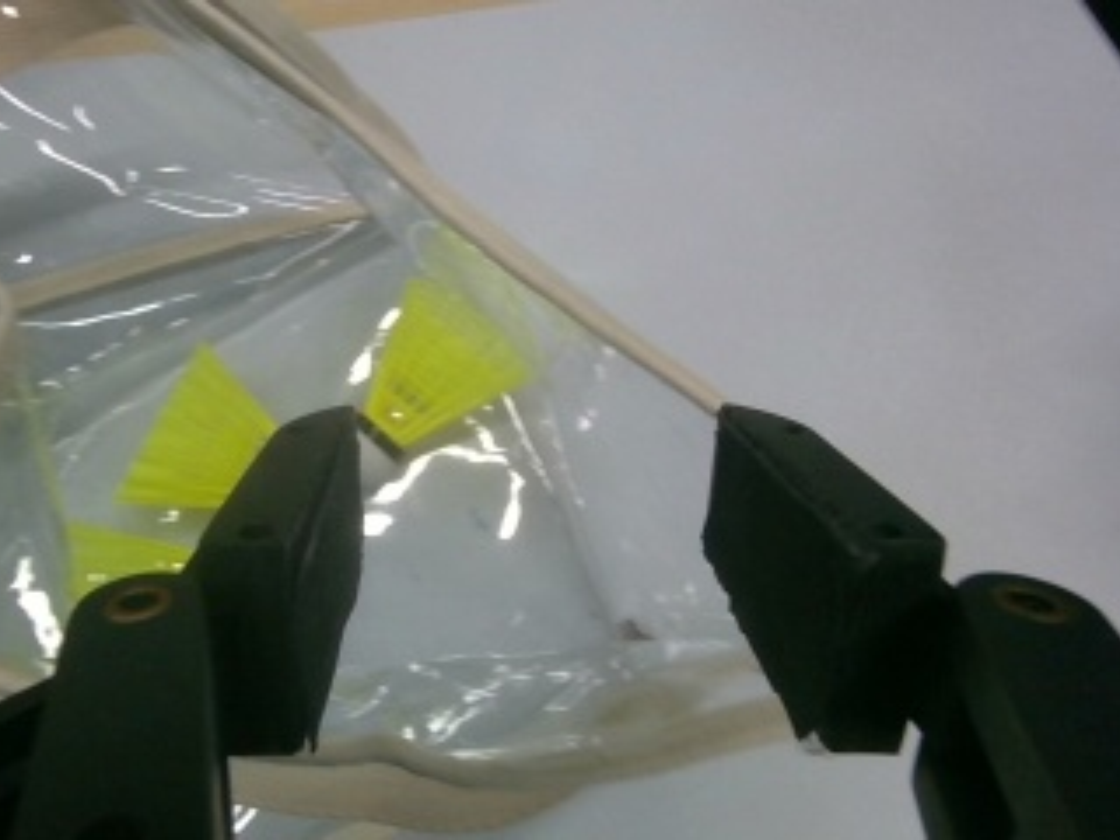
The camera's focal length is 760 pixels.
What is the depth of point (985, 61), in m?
0.506
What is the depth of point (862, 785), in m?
0.333
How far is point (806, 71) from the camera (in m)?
0.460
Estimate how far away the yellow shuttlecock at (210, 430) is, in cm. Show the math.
True span ≈ 5.5 cm
Endpoints: (165, 503), (239, 384)
Span in the image = √((239 - 165)² + (503 - 384)²) = 140 px
Distance = focal length × true span / span in the image = 760 × 5.5 / 140 = 29.9 cm
